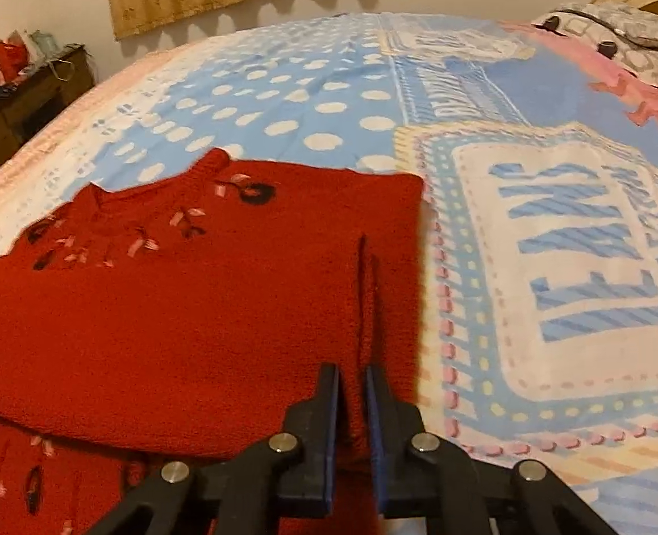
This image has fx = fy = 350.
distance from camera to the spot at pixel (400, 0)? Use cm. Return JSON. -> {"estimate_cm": 133.0}
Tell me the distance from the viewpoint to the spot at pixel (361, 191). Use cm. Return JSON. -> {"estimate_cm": 19.7}
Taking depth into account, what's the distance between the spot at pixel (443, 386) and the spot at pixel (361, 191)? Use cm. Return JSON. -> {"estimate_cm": 11.6}
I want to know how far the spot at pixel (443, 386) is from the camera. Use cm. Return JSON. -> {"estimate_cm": 13.2}
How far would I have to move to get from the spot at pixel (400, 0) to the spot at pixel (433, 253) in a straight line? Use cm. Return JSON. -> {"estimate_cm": 176.5}
